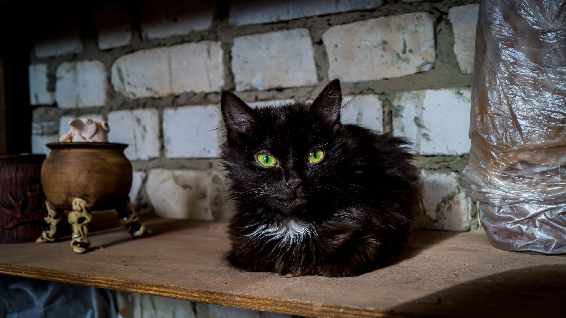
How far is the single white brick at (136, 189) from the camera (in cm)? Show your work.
Edge pixels: (139, 171), (133, 205)
Physical span: about 5.8 cm
Apparent span = sqrt((139 - 133)^2 + (205 - 171)^2) = 35 px
Focal length: about 640 px
Depth = focal length * physical span / apparent span = 640 * 5.8 / 35 = 106.1 cm
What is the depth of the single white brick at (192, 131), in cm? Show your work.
Edge pixels: (162, 133), (222, 133)
Physical span: about 9.5 cm
Apparent span = 222 - 162 = 60 px
Depth = focal length * physical span / apparent span = 640 * 9.5 / 60 = 101.3 cm
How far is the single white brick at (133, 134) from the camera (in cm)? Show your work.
Edge pixels: (108, 134), (159, 134)
Physical span: about 8.5 cm
Apparent span = 159 - 108 = 51 px
Depth = focal length * physical span / apparent span = 640 * 8.5 / 51 = 106.7 cm
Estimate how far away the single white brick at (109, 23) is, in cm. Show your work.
Edge pixels: (107, 5), (116, 47)
Physical span: about 7.2 cm
Apparent span = sqrt((116 - 107)^2 + (47 - 5)^2) = 43 px
Depth = focal length * physical span / apparent span = 640 * 7.2 / 43 = 107.2 cm
